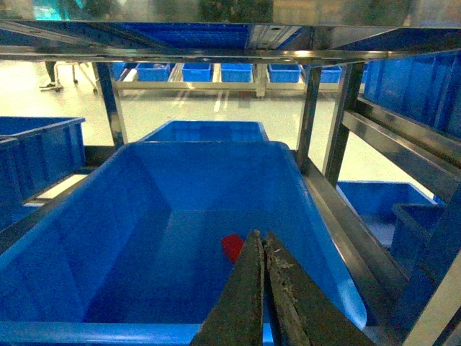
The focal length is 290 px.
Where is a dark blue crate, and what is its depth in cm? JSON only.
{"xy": [50, 151], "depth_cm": 87.2}
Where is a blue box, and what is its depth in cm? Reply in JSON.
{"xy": [176, 130], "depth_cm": 101.1}
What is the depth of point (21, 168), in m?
0.740
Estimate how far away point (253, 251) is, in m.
0.086
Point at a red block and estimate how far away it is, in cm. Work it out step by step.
Position in the image: (233, 243)
Edges: (226, 255), (236, 234)
Size in pixels = sqrt((236 - 226)^2 + (255 - 234)^2) = 23 px
Physical size ≈ 4.4 cm
Depth = focal length * physical size / size in pixels = 290 * 4.4 / 23 = 55.5 cm
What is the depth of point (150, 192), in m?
0.645
